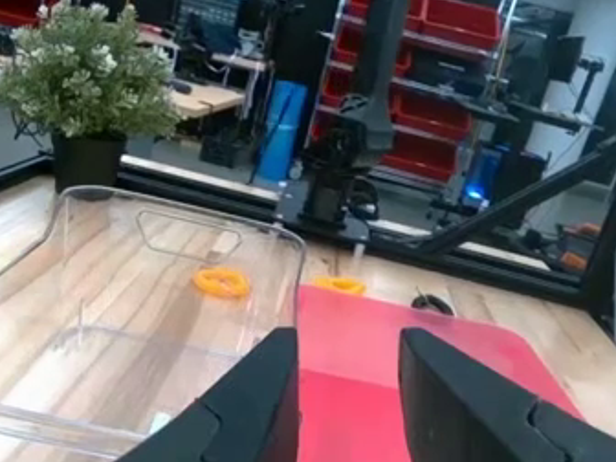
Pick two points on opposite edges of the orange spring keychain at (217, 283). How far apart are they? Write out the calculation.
True span: about 5.3 cm
Edges: (195, 283), (248, 283)
Span in pixels = 248 - 195 = 53 px
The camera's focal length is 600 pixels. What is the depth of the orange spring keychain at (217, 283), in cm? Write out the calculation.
Depth = focal length * true span / span in pixels = 600 * 5.3 / 53 = 60.0 cm
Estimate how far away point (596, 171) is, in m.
0.731
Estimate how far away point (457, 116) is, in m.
3.756
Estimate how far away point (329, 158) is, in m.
0.739
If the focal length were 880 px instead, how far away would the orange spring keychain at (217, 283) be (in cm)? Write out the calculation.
Depth = focal length * true span / span in pixels = 880 * 5.3 / 53 = 88.0 cm
